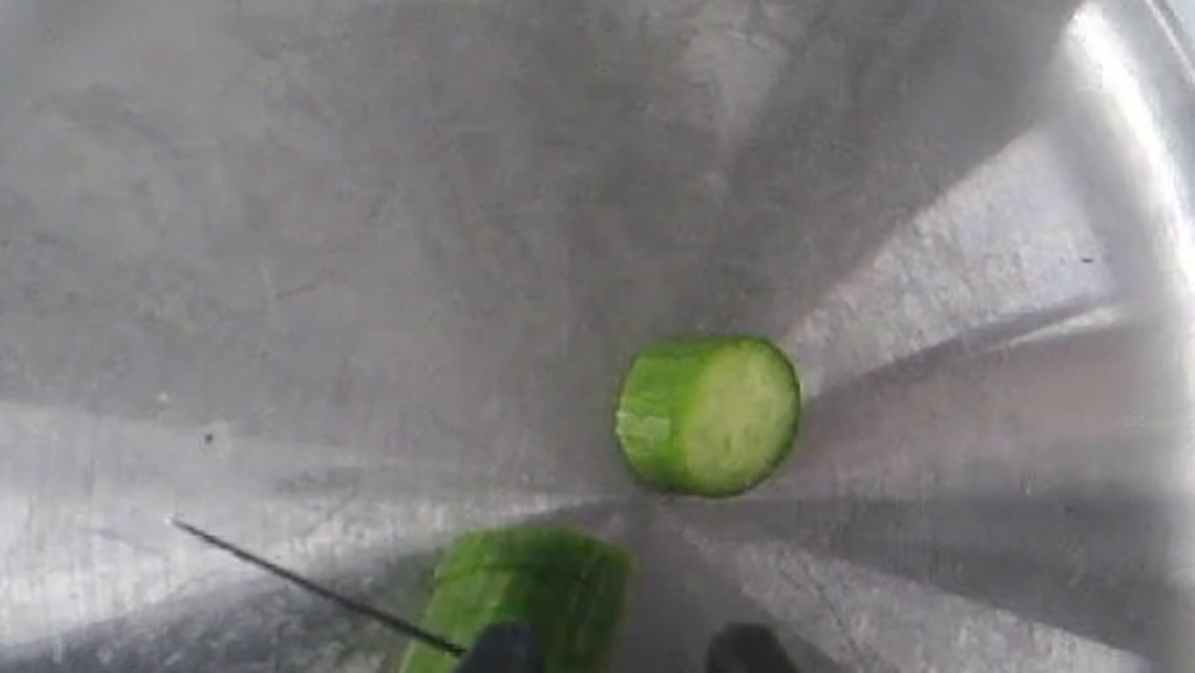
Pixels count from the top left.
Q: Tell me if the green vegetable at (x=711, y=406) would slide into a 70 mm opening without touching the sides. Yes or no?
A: yes
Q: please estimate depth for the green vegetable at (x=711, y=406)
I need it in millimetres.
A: 176 mm
